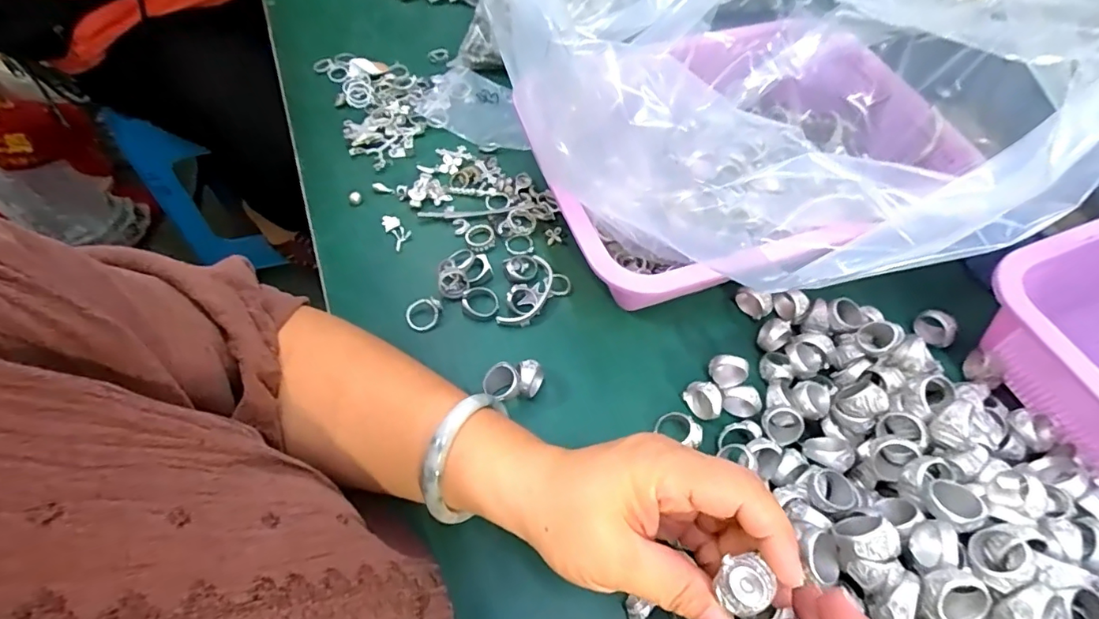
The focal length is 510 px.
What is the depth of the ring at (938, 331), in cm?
37.0
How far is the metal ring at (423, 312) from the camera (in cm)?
37.0
